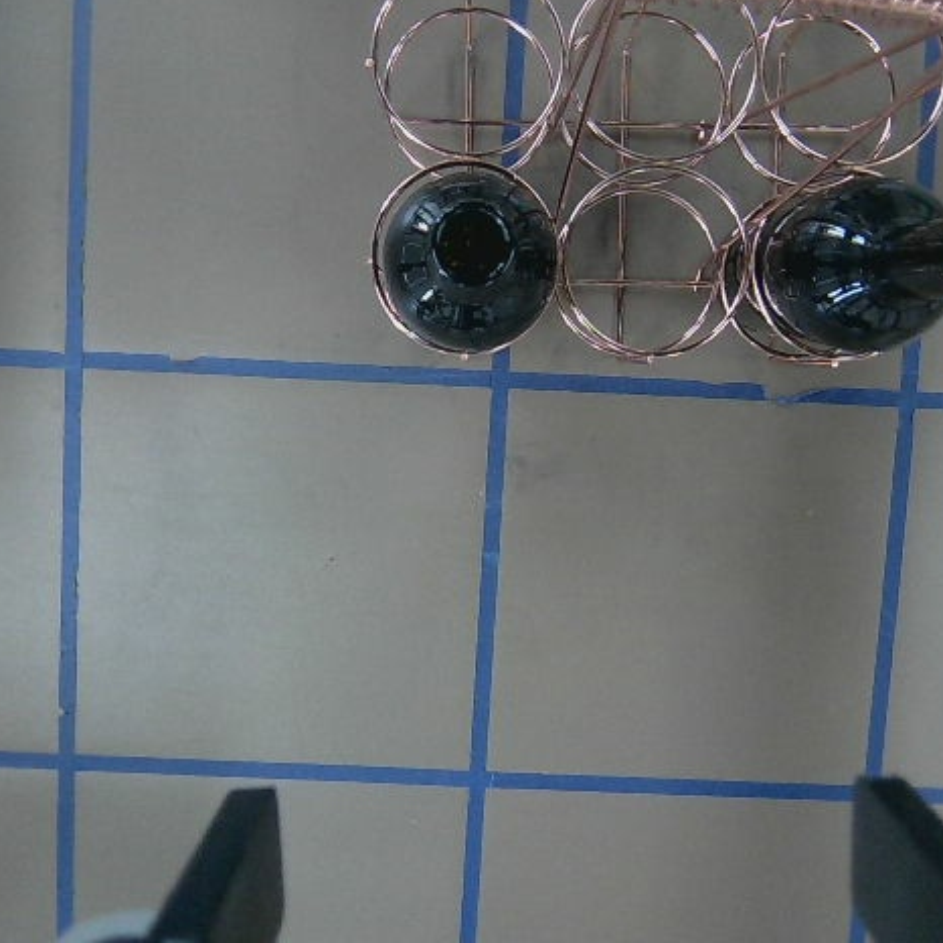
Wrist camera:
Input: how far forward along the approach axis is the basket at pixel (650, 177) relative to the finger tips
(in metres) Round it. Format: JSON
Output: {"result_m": 0.39}
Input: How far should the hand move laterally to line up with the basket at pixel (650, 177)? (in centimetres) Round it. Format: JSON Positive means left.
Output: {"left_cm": -8}
